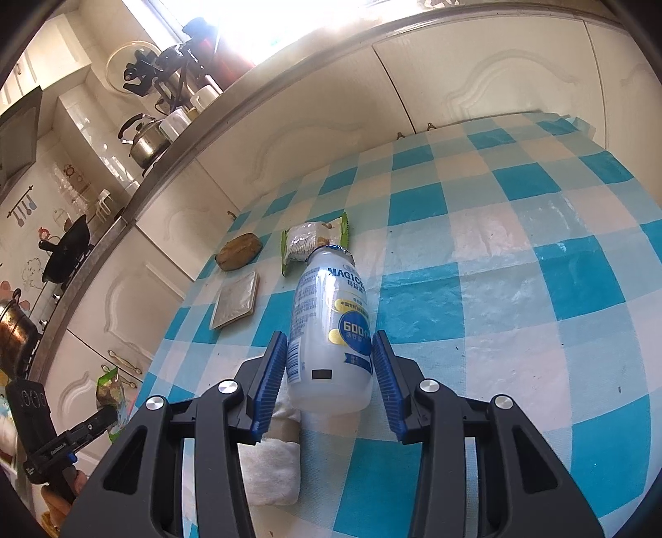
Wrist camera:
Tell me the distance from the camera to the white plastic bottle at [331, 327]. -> 11.2 centimeters
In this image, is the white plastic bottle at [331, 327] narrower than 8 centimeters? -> Yes
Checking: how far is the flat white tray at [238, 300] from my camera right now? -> 24.6 centimeters
